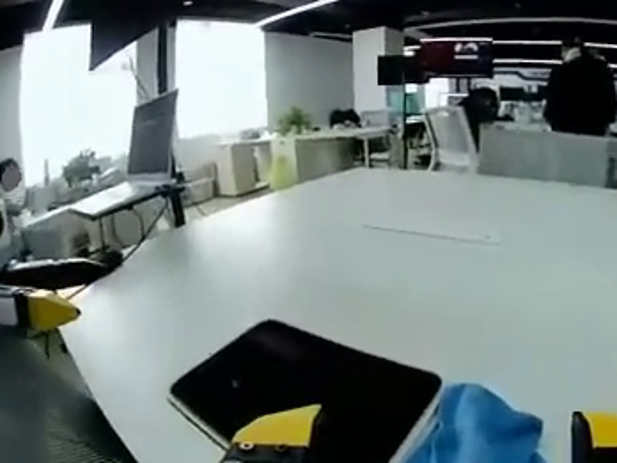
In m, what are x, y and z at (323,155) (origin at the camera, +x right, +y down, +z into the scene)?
(0.159, -0.916, 4.499)

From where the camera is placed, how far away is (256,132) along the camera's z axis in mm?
5025

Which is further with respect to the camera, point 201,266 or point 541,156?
point 541,156

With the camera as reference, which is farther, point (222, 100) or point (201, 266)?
point (222, 100)

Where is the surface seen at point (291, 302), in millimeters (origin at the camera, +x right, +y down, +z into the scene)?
(-24, 90, 480)

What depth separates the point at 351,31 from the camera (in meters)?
6.28

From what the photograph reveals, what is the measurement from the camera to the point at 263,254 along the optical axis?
66.9 centimetres

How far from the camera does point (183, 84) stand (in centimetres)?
465.9

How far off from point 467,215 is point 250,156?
4.47m

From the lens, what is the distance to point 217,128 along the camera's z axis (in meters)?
5.08

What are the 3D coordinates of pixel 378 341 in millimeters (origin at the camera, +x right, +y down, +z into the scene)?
(68, 112, 367)

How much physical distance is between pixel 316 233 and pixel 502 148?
76.6 centimetres

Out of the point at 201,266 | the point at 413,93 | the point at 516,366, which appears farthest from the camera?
the point at 413,93

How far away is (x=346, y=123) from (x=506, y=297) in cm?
472.7

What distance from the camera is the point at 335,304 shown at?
1.504 feet

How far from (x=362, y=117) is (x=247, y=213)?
170.32 inches

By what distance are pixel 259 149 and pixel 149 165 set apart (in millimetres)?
3930

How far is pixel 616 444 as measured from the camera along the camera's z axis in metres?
0.06

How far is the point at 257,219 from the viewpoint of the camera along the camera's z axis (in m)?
0.91

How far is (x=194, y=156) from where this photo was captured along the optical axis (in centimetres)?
492.3

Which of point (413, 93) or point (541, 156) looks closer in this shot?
point (541, 156)

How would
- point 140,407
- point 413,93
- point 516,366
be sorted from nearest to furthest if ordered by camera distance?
point 516,366, point 140,407, point 413,93

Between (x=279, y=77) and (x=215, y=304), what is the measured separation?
5730 millimetres
